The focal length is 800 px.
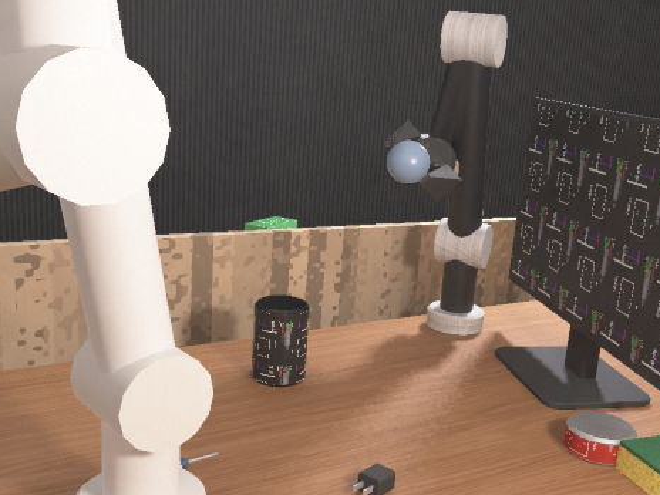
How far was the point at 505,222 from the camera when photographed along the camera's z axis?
160.7 cm

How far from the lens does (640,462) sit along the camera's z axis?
86.4 centimetres

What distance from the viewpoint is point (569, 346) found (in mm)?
1189

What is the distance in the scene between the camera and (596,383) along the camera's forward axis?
1138 millimetres

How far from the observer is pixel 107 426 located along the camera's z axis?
2.336ft

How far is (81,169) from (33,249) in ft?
2.472

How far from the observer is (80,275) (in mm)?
667

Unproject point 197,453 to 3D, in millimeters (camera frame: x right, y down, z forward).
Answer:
(-147, 229, 900)

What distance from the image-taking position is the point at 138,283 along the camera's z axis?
0.666 meters

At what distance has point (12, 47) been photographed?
484mm

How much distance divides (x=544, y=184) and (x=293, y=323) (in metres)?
0.488

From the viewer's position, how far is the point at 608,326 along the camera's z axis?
3.484 feet

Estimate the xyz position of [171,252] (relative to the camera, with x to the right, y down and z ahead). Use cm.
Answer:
(-24.2, 0.9, 126.8)

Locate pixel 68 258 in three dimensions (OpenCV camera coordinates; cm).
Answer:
(-37.2, 1.7, 119.4)
